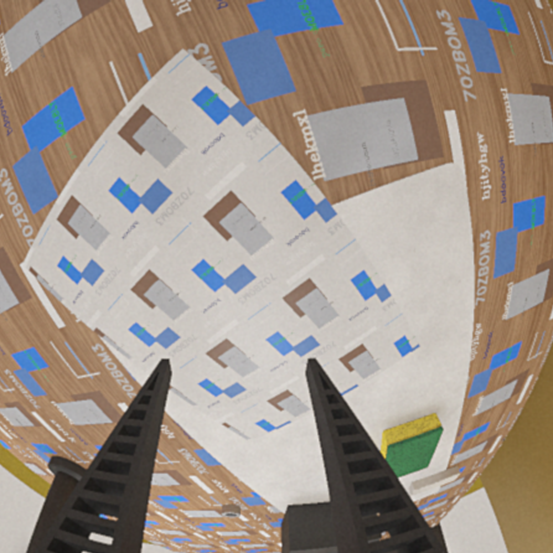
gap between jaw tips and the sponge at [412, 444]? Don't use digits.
Eleven inches
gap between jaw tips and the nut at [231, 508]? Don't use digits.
Seventeen inches
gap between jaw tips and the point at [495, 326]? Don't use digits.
Eleven inches
